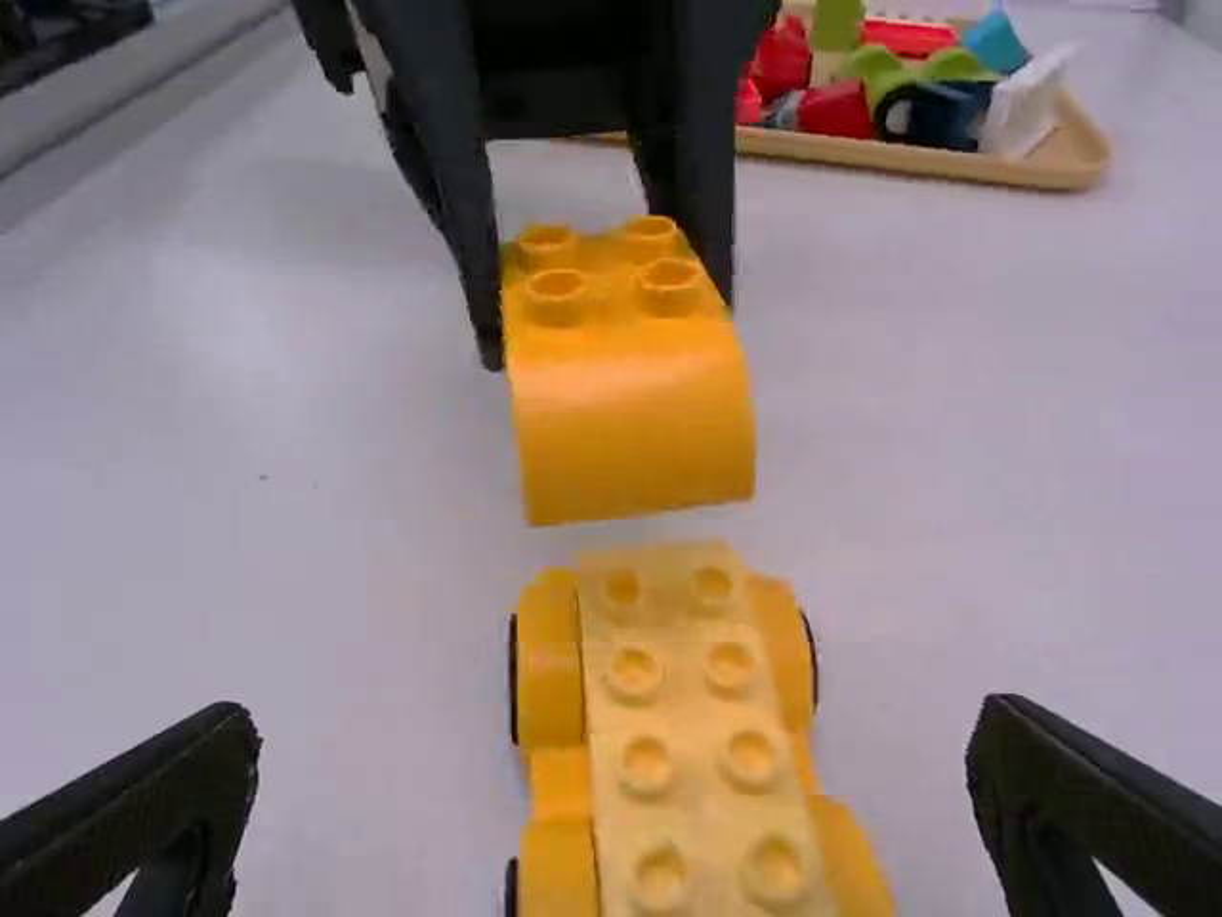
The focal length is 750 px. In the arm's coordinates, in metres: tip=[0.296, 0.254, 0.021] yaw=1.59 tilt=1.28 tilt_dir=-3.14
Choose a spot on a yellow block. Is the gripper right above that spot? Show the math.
Yellow block: at (634, 409)
Going straight down, the gripper lands at: (609, 810)
Error right in the image ≈ 0.001 m
Error up in the image ≈ 0.030 m
Image right, in the arm's axes = (cos(yaw), sin(yaw)) = (cos(1.59), sin(1.59)) = (-0.019, 1.000)
Image up, in the arm's axes = (-sin(yaw), cos(yaw)) = (-1.000, -0.019)
Move = error right · image right + error up · image up = 0.001 · (-0.019, 1.000) + 0.030 · (-1.000, -0.019) = (-0.030, 0.000) m
New position = tip + move = (0.296, 0.254) + (-0.030, 0.000) = (0.266, 0.254) m
Length of the move = √((-0.030)² + 0.000²) = 0.030 m
Lined up (within 0.02 m)? 0.030 ≥ 0.02, so no
